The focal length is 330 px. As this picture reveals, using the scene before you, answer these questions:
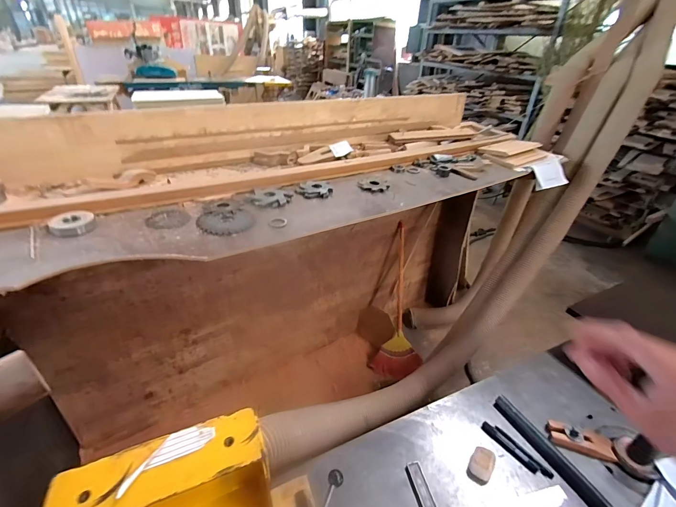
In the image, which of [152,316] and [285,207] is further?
[152,316]

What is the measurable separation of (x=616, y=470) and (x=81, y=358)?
173.4cm

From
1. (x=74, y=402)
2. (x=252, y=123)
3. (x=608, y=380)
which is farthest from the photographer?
(x=74, y=402)

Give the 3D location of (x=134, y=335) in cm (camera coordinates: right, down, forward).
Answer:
(-85.5, 34.3, 138.1)

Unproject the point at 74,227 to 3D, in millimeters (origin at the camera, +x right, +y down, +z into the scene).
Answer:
(-630, -61, 785)

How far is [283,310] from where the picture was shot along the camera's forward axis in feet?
5.905

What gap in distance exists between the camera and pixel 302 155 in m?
1.257

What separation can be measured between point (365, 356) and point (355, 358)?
0.209 feet

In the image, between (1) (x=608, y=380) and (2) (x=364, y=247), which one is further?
(2) (x=364, y=247)

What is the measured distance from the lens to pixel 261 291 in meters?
1.664

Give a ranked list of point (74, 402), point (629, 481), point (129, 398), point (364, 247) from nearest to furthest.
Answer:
point (629, 481)
point (74, 402)
point (129, 398)
point (364, 247)

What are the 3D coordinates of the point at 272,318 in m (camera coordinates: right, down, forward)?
(-0.355, 0.352, 1.785)

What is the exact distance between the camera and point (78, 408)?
1341 mm

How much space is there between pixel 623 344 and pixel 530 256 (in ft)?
7.940

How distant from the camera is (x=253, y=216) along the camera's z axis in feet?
2.941

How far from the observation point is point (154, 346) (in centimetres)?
145.6

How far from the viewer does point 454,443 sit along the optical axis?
0.781 metres

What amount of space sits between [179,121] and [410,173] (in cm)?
84.9

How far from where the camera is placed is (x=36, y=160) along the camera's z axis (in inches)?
36.55

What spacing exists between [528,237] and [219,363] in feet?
7.003

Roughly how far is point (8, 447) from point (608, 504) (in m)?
1.690

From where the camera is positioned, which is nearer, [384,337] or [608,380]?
[608,380]

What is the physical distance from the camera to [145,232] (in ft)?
2.636
